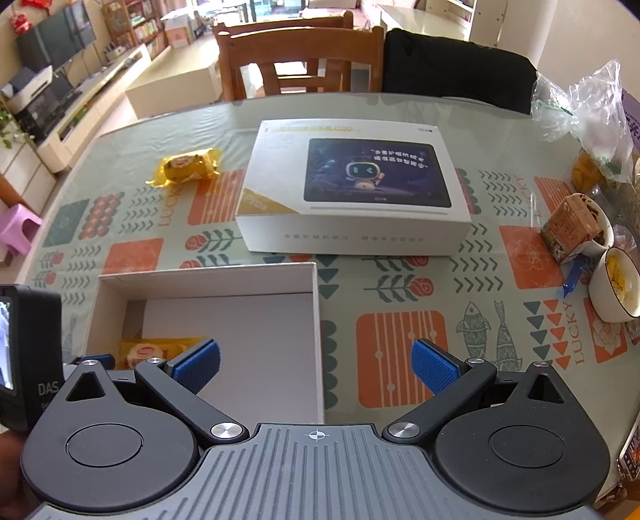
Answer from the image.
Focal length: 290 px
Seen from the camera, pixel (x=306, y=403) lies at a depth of 10.4 inches.
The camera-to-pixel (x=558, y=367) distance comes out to 10.3 inches.
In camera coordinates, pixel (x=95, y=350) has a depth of 9.7 inches.
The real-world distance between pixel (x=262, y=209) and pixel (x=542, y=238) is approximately 15.4 inches.
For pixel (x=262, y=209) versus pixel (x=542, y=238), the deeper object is pixel (x=542, y=238).
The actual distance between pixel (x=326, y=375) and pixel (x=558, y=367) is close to 11.3 inches.
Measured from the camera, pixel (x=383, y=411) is 10.4 inches away.
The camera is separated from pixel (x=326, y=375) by 11.2 inches.
